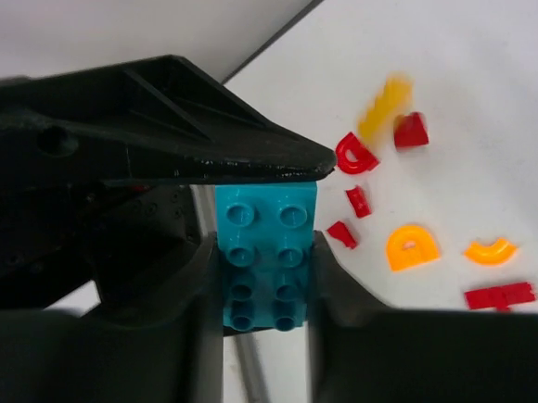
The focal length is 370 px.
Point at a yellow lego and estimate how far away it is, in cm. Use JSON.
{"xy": [391, 103], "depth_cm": 42.8}
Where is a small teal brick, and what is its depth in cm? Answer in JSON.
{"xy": [264, 220], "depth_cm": 12.1}
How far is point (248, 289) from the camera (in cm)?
13.1
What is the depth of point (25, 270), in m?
0.142
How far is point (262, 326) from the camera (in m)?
0.138
